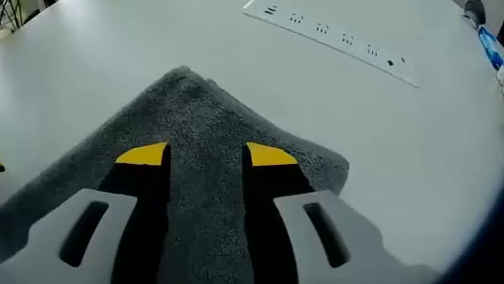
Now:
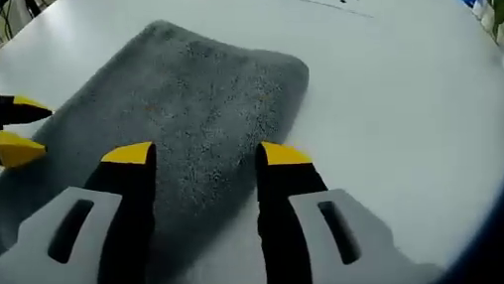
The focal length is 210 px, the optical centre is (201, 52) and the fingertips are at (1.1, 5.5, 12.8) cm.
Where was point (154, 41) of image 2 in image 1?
[177, 97]
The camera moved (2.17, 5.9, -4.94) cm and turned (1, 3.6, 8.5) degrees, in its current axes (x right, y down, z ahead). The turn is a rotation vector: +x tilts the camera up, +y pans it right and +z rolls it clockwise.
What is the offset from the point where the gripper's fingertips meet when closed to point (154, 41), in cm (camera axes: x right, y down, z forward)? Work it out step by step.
Same point in image 1: (177, 97)
Lens distortion: small
Corrected for the turn = (177, 97) rotated by (-1, -3.6, -8.5) degrees = (171, 105)
Disparity in y = 105 - 41 = 64 px
Pixels from centre = 105 - 52 = 53 px
Depth = (focal length * move down - pixels from centre * move ahead) / disparity = (210 * 5.9 - 53 * (-4.94)) / 64 = (1239 - (-261.82)) / 64 = 1500.82 / 64 = 23.5 cm
Right of the camera = (x - centre x) * depth / focal length = (154 - 201) * 23.5 / 210 = -5.3 cm
Down from the camera = (y - centre y) * depth / focal length = (41 - 52) * 23.5 / 210 = -1.2 cm
Offset = (right, down, depth) - fingertips = (-5.3, -1.2, 23.5) - (1.1, 5.5, 12.8) = (-6.4, -6.7, 10.7) cm
Would the fingertips close on that exact spot? no
